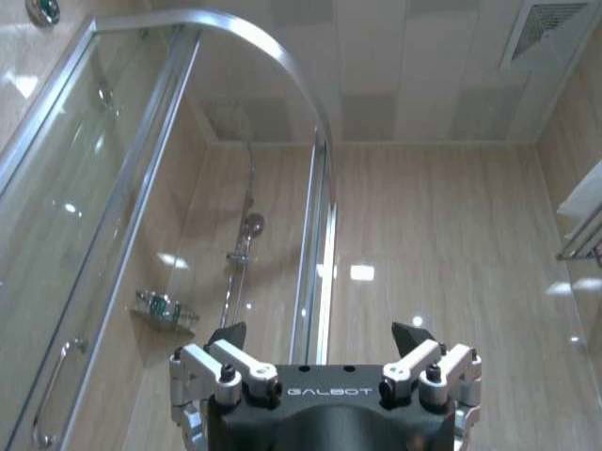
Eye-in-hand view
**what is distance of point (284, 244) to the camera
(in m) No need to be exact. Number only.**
1.67

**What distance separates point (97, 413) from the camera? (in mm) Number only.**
1227

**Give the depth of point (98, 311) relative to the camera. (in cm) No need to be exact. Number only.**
70

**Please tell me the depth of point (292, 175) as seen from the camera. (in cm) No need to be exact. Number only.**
185

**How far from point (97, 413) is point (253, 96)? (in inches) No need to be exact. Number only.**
53

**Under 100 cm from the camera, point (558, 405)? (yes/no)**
no

